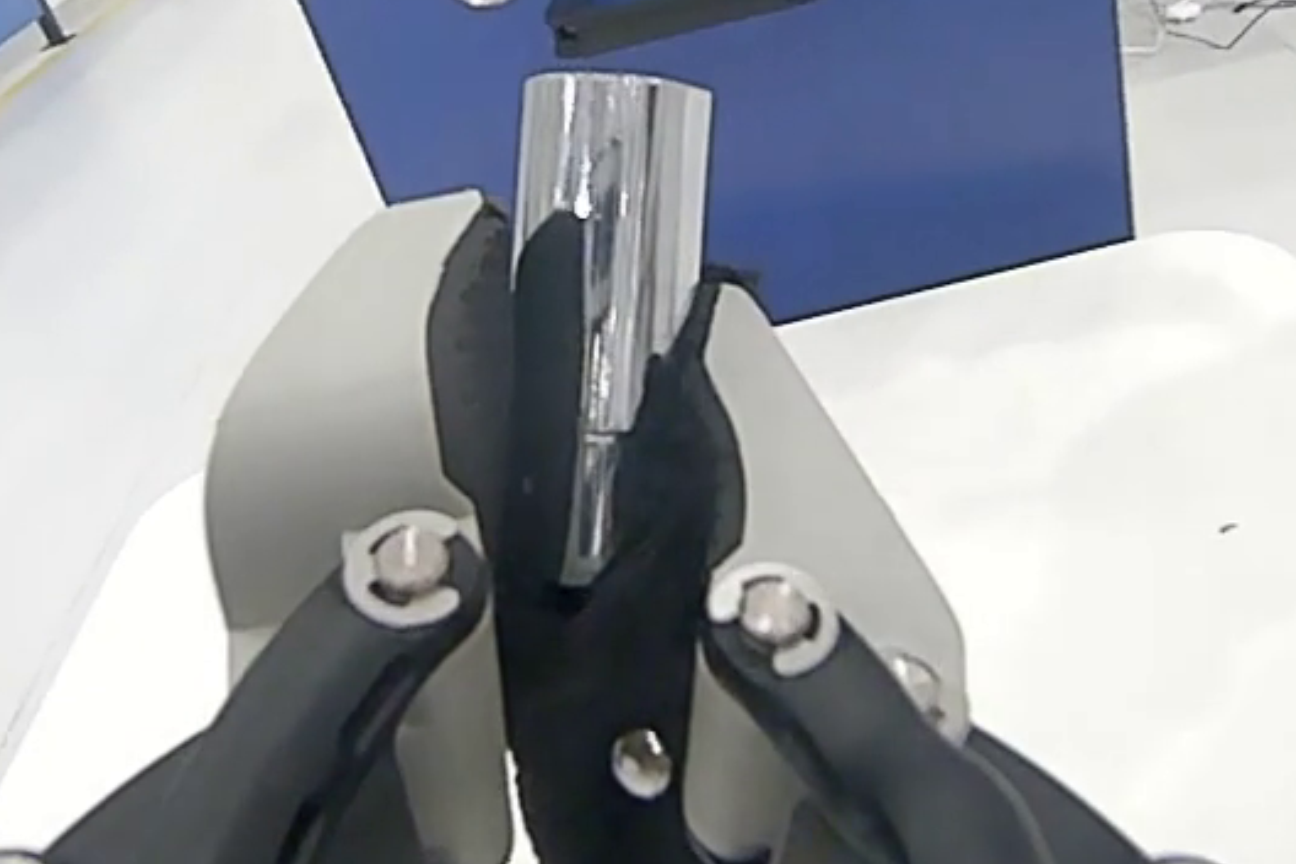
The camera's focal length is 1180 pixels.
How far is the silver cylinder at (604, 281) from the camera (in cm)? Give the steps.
Real size ≈ 5.1 cm
Opposite edges: (581, 583), (620, 74)
Size in pixels = √((620 - 581)² + (583 - 74)²) = 510 px
Distance from the camera = focal length × real size / size in pixels = 1180 × 5.1 / 510 = 11.8 cm
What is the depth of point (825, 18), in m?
0.59
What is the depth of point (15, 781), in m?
0.48
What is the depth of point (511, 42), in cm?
62.4
